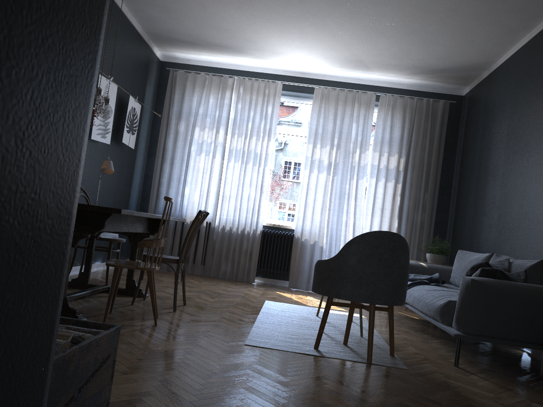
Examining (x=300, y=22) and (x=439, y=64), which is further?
(x=439, y=64)

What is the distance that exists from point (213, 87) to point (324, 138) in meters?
1.69

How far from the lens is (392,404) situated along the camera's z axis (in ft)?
7.07

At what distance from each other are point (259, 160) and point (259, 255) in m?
1.29

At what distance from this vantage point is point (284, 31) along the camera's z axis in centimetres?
534

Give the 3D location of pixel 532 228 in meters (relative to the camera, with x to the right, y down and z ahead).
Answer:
(2.28, 0.15, 4.11)

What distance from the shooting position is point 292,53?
5978 millimetres

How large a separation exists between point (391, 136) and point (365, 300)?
3.91 m

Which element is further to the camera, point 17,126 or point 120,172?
point 120,172

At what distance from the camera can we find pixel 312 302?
17.2 feet

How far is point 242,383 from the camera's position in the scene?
2.15m

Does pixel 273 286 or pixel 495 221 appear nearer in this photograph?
pixel 495 221

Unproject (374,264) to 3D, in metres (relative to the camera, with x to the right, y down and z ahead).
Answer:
(0.62, 0.32, 2.86)

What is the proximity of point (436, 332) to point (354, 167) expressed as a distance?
8.62ft

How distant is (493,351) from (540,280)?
81 cm

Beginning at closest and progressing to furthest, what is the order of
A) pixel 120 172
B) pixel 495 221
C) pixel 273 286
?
pixel 495 221 → pixel 120 172 → pixel 273 286

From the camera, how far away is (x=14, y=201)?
779 millimetres

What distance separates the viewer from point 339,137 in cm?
634

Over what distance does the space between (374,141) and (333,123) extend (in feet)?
2.00

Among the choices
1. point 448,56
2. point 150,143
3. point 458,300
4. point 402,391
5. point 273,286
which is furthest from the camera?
point 150,143

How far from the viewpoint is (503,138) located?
4979mm

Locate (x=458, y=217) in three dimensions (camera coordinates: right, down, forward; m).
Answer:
(2.41, 0.08, 6.04)

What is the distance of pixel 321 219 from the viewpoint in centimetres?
632
